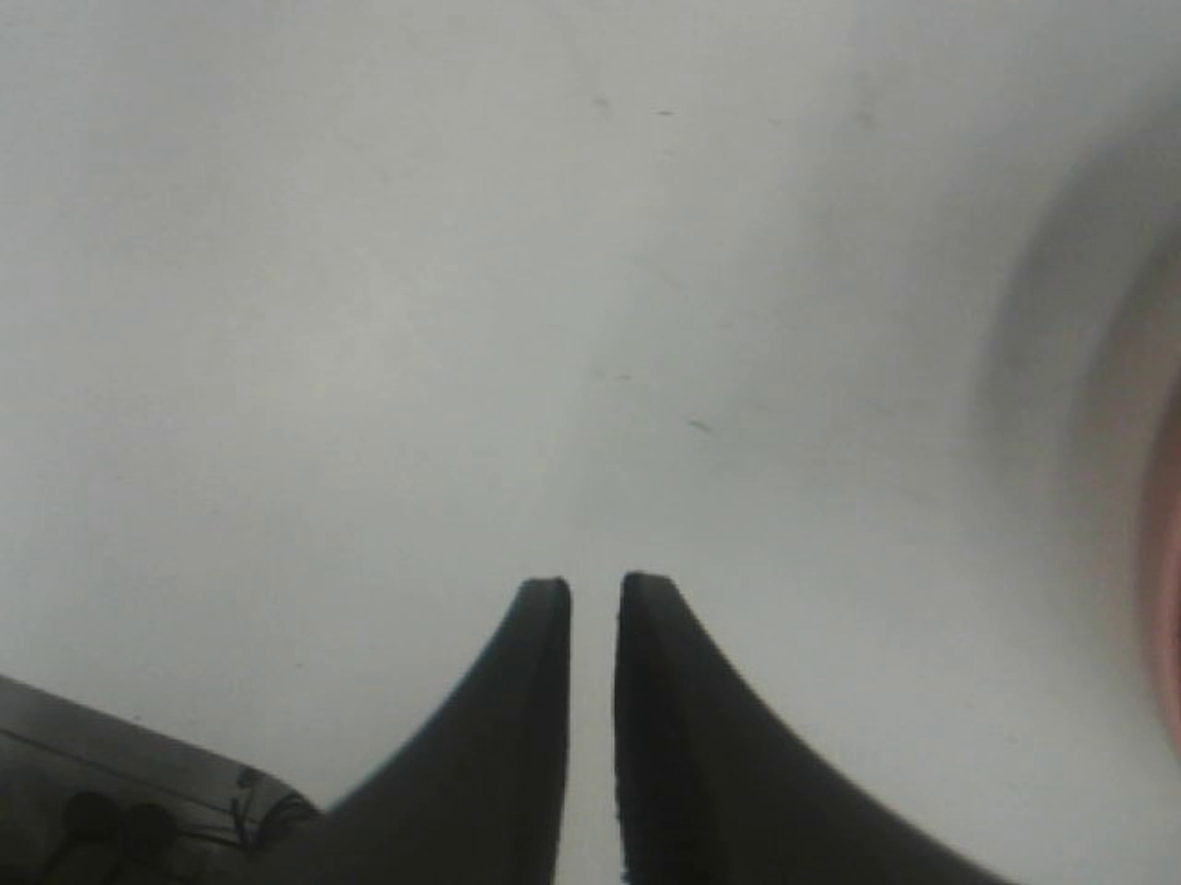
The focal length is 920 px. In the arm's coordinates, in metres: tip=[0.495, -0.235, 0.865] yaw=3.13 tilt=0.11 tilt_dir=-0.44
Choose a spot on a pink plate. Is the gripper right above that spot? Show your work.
Pink plate: pixel (1163, 555)
Spot straight below the gripper: (626, 386)
Offset right in the image ~ 0.129 m
Offset up in the image ~ -0.034 m
Image right, in the arm's axes = (cos(yaw), sin(yaw)) = (cos(3.13), sin(3.13)) = (-1.000, 0.012)
Image up, in the arm's axes = (-sin(yaw), cos(yaw)) = (-0.012, -1.000)
Move = offset right * image right + offset up * image up = 0.129 * (-1.000, 0.012) + (-0.034) * (-0.012, -1.000) = (-0.129, 0.036) m
Target = tip + move = (0.495, -0.235) + (-0.129, 0.036) = (0.366, -0.199) m
Length of the move = sqrt((-0.129)**2 + 0.036**2) = 0.134 m
Lined up (within 0.02 m)? 0.134 >= 0.02, so no
